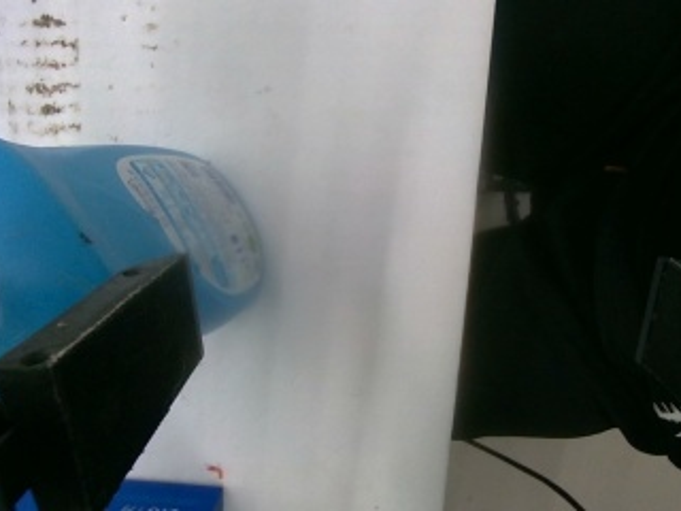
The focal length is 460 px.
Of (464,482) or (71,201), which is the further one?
(464,482)

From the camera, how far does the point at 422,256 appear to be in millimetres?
267

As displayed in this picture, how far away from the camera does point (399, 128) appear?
257 millimetres

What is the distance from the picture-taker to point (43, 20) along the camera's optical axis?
0.257 metres

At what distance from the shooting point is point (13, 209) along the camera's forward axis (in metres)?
0.106

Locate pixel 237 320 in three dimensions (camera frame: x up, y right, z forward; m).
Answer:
(-0.038, -0.060, 0.278)

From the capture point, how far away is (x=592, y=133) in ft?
1.141

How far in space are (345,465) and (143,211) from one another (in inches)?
8.37

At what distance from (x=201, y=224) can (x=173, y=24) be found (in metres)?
0.134

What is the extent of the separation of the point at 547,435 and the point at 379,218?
0.269 m

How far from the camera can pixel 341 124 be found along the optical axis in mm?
258

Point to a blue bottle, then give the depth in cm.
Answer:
(81, 233), 11.5 cm

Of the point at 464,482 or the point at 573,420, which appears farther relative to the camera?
the point at 464,482

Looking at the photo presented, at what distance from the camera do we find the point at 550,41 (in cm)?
33.2

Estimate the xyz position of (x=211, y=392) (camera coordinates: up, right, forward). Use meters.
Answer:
(-0.083, -0.077, 0.285)

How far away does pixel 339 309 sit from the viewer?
0.274 m

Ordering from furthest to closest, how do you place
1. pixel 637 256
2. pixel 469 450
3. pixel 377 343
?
pixel 469 450 > pixel 637 256 > pixel 377 343

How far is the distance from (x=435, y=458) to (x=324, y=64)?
0.799 feet

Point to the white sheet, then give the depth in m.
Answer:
(369,213), 0.265 m
